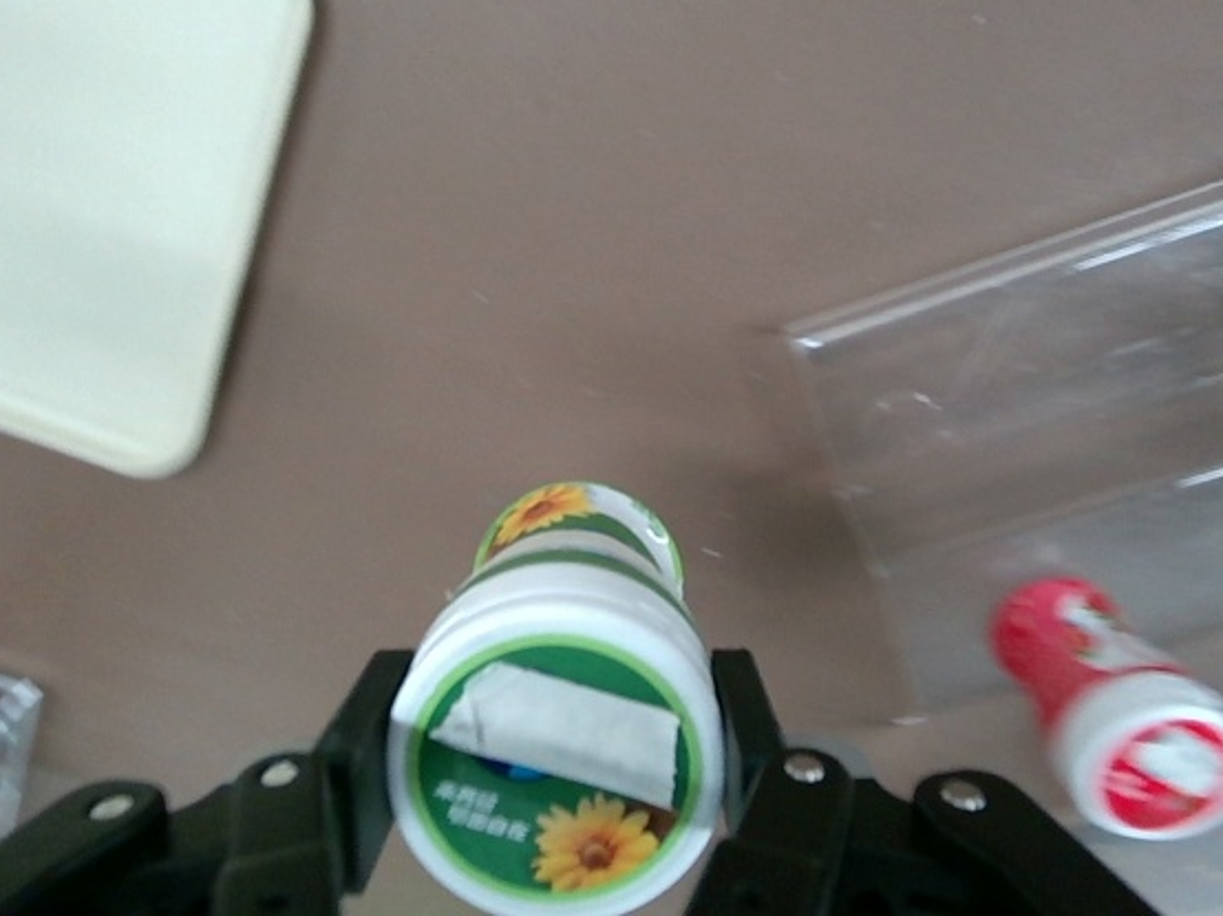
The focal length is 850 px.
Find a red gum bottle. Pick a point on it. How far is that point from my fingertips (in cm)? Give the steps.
Where the fingertips would meet: at (566, 679), depth ≈ 15.5 cm
Red gum bottle: at (1129, 731), depth ≈ 26.7 cm
Ahead = object depth - fingertip depth = 26.7 - 15.5 = 11.2 cm
Right of the fingertips ≈ 17.1 cm
Down from the fingertips ≈ 5.6 cm
Straight-line distance = √(ahead² + right² + down²) = √(11.2² + 17.1² + 5.6²) = 21.2 cm
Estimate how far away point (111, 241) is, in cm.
39.6
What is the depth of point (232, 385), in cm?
41.9
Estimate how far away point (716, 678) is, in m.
0.133
